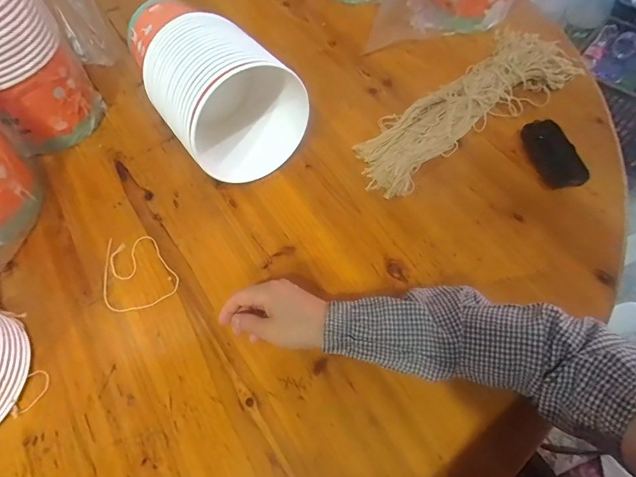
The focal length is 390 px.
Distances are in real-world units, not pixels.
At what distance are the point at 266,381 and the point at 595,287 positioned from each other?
0.398 m

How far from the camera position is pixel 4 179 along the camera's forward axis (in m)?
0.514

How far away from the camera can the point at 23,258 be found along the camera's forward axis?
1.775ft

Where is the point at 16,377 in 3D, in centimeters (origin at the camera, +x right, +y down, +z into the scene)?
(-34.0, 15.7, 44.6)

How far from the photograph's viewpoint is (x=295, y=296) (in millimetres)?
398

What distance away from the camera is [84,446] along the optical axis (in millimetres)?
418

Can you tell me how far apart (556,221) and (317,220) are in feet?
1.026

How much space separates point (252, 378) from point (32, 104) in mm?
482

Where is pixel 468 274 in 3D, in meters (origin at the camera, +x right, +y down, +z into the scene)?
(0.188, 0.045, 0.482)

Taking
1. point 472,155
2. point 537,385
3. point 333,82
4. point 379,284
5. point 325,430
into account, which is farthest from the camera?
point 333,82

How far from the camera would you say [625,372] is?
11.32 inches

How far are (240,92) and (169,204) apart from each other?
20.7cm

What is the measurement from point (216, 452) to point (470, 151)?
19.60 inches

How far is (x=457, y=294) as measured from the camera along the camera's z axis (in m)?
0.395

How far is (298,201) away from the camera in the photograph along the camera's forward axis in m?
0.551

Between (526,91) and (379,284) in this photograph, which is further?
(526,91)

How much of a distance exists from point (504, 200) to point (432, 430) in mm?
306

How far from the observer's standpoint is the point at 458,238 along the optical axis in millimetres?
497

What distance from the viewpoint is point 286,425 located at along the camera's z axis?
0.412 m

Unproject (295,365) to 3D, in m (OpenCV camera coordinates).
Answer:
(-0.025, 0.144, 0.443)

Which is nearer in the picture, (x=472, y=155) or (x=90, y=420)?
(x=90, y=420)

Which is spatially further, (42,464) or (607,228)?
(607,228)

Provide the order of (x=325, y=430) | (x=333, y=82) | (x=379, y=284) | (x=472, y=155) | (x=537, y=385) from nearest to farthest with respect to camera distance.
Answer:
(x=537, y=385), (x=325, y=430), (x=379, y=284), (x=472, y=155), (x=333, y=82)
